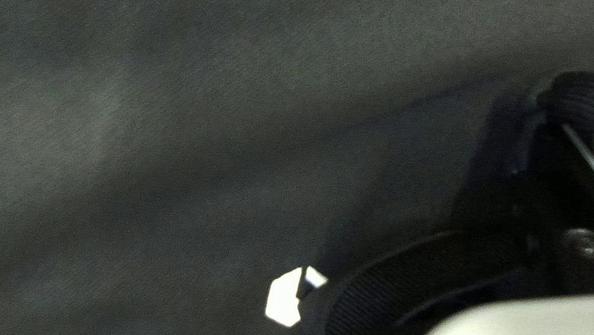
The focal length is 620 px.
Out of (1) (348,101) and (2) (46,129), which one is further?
(1) (348,101)

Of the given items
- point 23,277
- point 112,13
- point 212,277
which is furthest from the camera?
point 212,277

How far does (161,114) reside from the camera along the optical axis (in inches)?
5.70

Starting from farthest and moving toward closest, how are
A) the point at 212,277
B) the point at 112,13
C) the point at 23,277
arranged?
the point at 212,277 → the point at 23,277 → the point at 112,13

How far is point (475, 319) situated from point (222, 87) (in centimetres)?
8.9

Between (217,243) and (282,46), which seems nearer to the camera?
(282,46)

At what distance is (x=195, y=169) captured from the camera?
0.510 feet

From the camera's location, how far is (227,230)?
170mm

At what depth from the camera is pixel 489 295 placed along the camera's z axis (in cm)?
13.9

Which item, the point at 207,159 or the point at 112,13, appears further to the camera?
the point at 207,159

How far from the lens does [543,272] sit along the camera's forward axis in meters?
0.123

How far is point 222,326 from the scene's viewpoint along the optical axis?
0.617ft

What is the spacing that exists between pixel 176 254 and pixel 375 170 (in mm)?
61

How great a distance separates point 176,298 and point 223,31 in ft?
0.253

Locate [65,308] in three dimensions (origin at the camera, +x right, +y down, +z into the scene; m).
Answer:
(-0.059, 0.036, 0.163)

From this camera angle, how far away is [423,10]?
15.7 centimetres

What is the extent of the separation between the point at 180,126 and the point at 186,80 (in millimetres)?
12

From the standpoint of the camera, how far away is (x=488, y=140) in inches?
7.51

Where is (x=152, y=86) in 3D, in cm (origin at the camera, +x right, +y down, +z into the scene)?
(-3.2, -1.8, 14.1)

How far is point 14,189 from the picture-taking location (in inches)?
5.54

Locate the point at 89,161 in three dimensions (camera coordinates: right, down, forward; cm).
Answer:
(-4.7, -0.1, 14.4)

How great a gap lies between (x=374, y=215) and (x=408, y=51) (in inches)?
2.11
